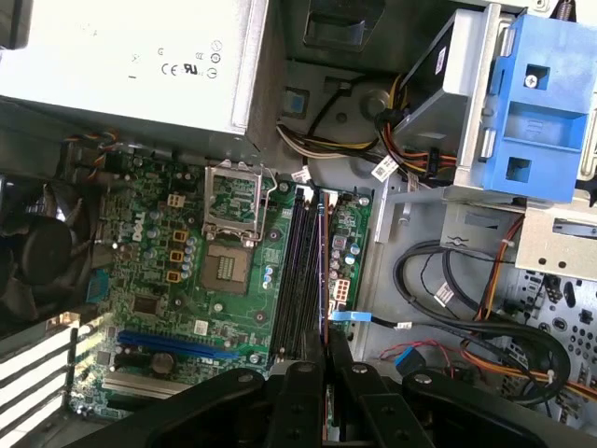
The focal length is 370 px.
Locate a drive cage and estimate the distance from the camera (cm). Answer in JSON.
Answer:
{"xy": [532, 122], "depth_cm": 17.5}

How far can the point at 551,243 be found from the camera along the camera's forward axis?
18.1cm

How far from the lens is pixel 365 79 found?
0.327 metres

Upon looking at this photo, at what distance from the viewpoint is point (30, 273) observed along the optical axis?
0.221 metres

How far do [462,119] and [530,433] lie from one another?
0.178 meters

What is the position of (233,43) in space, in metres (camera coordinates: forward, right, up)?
(0.181, -0.032, 0.091)

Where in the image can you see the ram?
(322, 271)

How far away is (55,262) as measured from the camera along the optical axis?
0.242m

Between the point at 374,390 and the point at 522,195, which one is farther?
the point at 522,195

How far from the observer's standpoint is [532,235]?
0.181 metres

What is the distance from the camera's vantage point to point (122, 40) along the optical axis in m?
0.182

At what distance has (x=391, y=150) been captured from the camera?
11.27 inches

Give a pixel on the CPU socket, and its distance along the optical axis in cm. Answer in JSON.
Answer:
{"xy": [229, 266], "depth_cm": 32.9}

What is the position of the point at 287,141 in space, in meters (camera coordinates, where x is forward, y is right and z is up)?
(0.313, -0.010, 0.073)

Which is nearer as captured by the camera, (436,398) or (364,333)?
(436,398)

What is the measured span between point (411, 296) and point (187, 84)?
0.255 m

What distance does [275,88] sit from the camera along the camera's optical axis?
266 millimetres

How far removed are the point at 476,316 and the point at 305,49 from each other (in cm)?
26.6

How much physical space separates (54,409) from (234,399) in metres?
0.328

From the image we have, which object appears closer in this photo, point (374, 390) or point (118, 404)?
point (374, 390)
